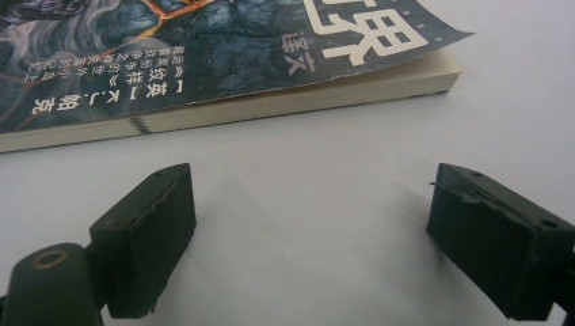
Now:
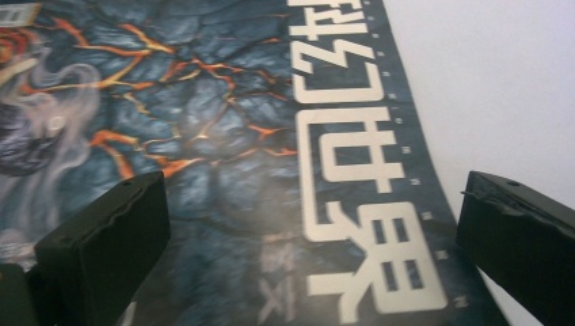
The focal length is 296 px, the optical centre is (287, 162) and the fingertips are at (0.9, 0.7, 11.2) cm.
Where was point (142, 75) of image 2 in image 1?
out of view
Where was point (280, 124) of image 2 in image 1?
out of view
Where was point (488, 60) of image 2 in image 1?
out of view
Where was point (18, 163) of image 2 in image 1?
[56, 12]
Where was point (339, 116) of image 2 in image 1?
out of view
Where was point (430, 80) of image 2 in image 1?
out of view
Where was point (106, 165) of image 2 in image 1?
[138, 7]
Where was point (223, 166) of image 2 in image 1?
[239, 1]
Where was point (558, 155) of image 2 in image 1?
out of view
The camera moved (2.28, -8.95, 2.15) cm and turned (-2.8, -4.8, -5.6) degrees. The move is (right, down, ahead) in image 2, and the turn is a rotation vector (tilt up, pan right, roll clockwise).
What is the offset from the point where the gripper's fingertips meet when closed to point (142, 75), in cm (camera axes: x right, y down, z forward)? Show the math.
Same point in image 1: out of view, so can't triangulate
Estimated depth: about 14.4 cm
Right of the camera = (x - centre x) * depth / focal length = (142 - 287) * 14.4 / 296 = -7.1 cm
Down from the camera = (y - centre y) * depth / focal length = (75 - 162) * 14.4 / 296 = -4.2 cm
From the fingertips = (right, down, depth) - fingertips = (-7.1, -4.2, 14.4) - (0.9, 0.7, 11.2) = (-8.0, -4.9, 3.2) cm
If I closed now, would that point be between the fingertips? no
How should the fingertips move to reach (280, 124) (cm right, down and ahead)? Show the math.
Same point in image 1: out of view, so can't triangulate
Estimated depth: about 13.0 cm
Right of the camera = (x - centre x) * depth / focal length = (280 - 287) * 13.0 / 296 = -0.3 cm
Down from the camera = (y - centre y) * depth / focal length = (124 - 162) * 13.0 / 296 = -1.7 cm
From the fingertips = (right, down, depth) - fingertips = (-0.3, -1.7, 13.0) - (0.9, 0.7, 11.2) = (-1.2, -2.4, 1.8) cm
If I closed now, would that point be between the fingertips? no
